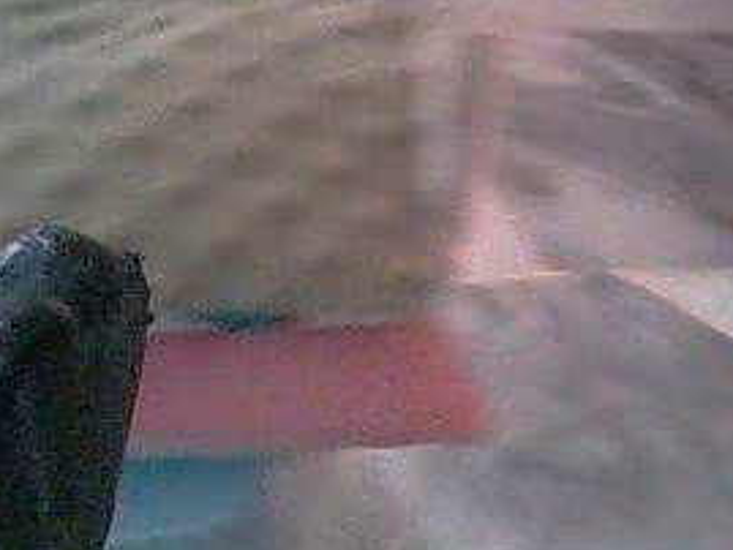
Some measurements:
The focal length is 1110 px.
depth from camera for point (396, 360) ~28.7 centimetres
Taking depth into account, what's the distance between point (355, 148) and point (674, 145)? ~65.2 centimetres
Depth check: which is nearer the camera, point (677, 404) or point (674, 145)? Point (677, 404)
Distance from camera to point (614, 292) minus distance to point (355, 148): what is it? ~50.2 centimetres
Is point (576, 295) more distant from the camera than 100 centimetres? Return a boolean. False
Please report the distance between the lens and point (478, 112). ~90.4 centimetres
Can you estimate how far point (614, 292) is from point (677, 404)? ~9.9 centimetres
